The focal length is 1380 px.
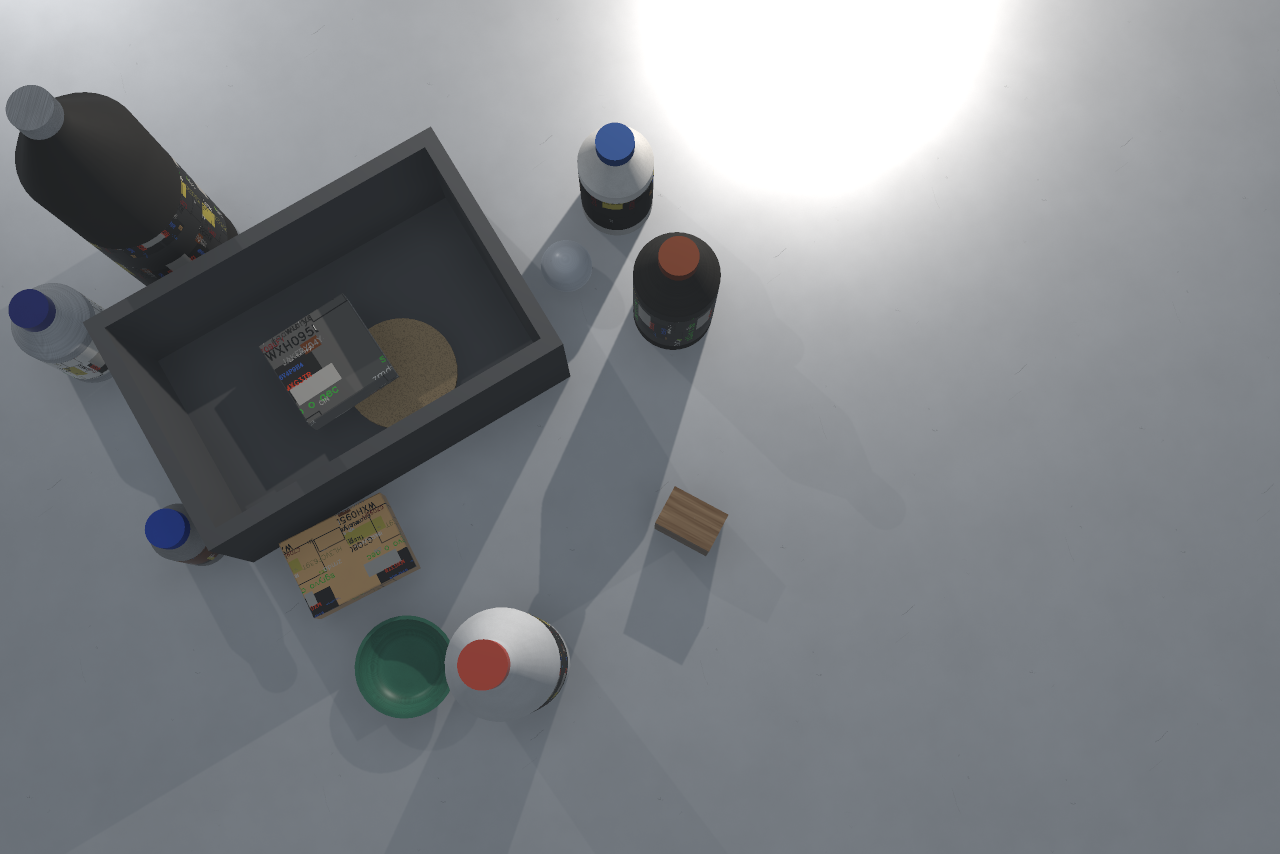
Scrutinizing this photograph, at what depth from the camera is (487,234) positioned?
1044mm

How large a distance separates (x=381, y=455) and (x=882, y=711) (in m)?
0.446

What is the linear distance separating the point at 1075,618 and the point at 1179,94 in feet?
1.522

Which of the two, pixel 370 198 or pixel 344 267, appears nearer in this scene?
pixel 370 198

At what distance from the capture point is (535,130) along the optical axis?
118.4 centimetres

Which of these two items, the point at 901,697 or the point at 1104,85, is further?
the point at 1104,85

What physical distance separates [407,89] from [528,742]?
56.2cm

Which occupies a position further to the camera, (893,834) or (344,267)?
(344,267)

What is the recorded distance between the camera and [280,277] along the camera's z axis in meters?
1.130

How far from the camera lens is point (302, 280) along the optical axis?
115.8 centimetres

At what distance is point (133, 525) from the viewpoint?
1126 millimetres

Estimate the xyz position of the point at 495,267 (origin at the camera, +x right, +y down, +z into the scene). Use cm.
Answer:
(-11.2, -12.3, 106.6)

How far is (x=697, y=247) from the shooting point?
100.1 centimetres

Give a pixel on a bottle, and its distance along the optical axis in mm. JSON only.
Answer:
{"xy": [675, 290], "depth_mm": 1022}

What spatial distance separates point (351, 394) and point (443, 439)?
84mm

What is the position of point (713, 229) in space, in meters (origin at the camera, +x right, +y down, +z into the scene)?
(0.062, -0.168, 1.170)

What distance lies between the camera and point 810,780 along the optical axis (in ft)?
3.591

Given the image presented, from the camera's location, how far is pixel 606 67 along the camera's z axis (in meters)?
1.194
